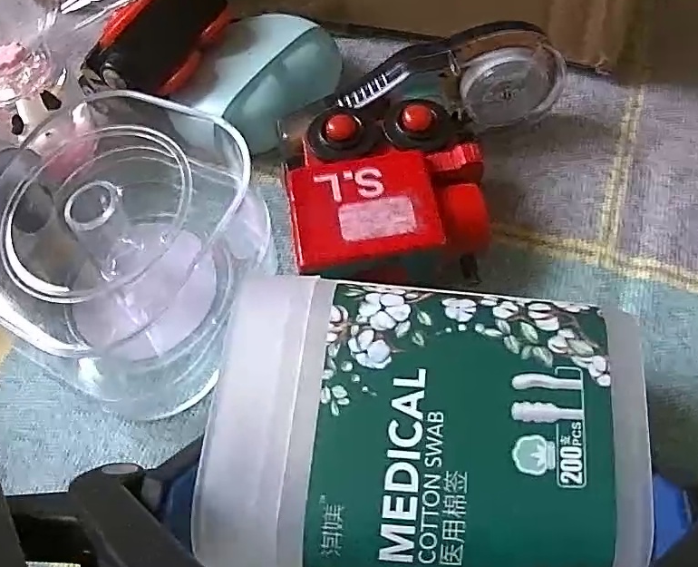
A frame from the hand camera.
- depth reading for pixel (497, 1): 0.20 m.
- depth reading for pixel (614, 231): 0.18 m.
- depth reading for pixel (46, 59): 0.18 m.
